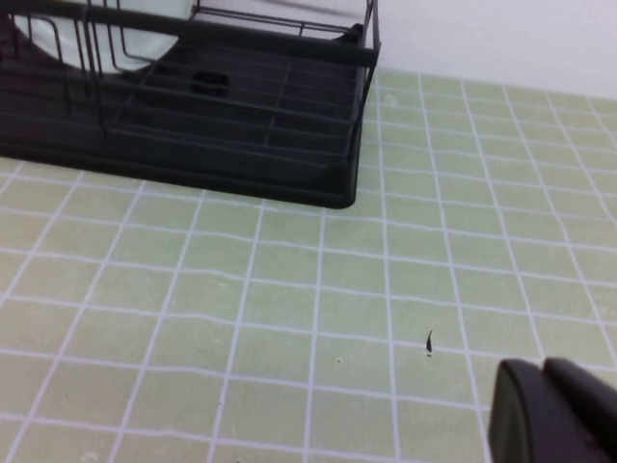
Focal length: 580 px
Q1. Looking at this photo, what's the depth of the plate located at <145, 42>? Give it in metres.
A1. Depth: 0.58m.

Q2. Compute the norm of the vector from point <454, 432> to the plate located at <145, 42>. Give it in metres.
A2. Somewhere around 0.46m.

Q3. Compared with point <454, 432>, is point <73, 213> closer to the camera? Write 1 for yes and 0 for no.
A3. 0

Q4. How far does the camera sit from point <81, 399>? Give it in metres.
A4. I'd say 0.32m.

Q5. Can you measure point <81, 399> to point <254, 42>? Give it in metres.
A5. Roughly 0.25m.

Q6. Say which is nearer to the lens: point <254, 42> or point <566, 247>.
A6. It looks like point <254, 42> is nearer.

